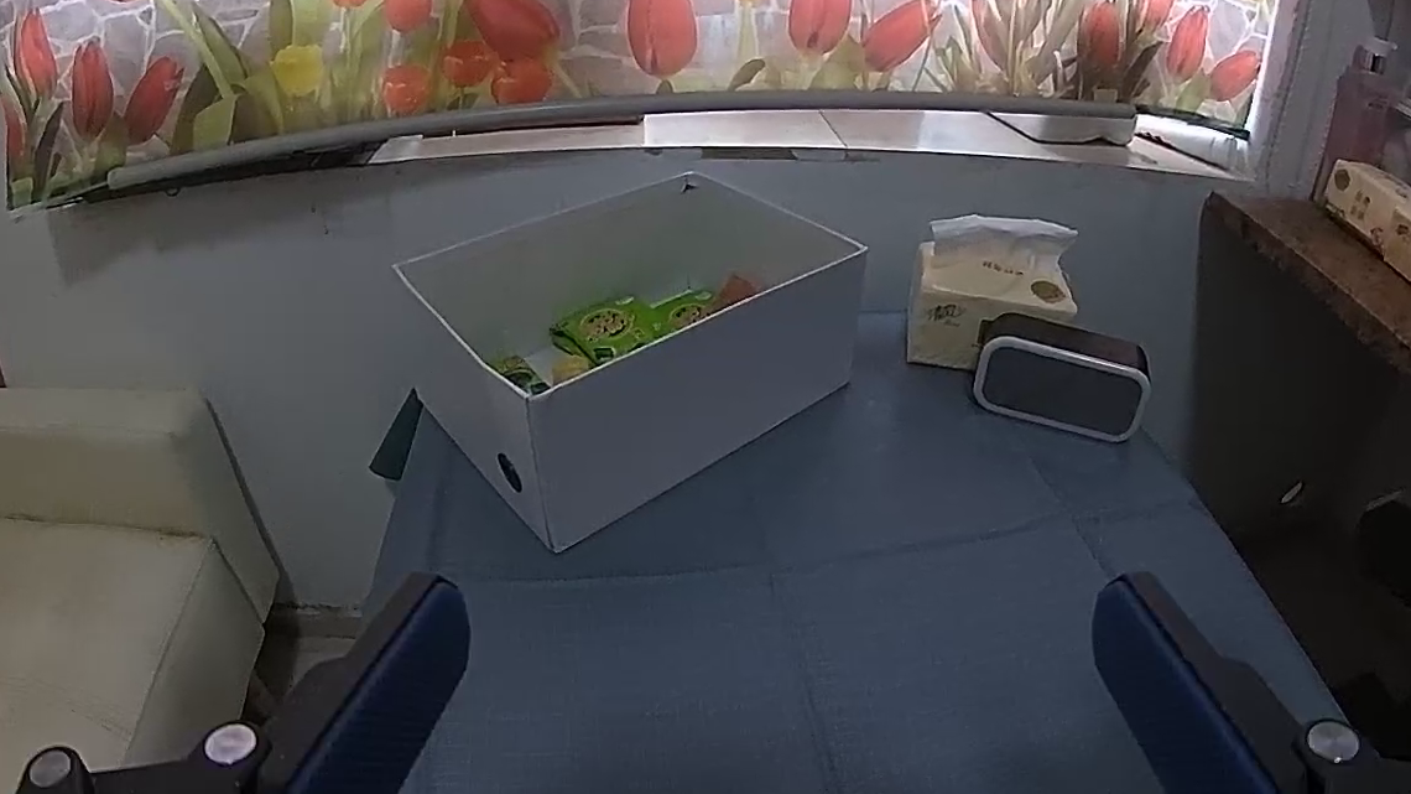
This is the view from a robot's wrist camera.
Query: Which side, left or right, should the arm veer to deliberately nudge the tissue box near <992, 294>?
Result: right
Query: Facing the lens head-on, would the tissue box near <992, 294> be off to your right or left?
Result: left
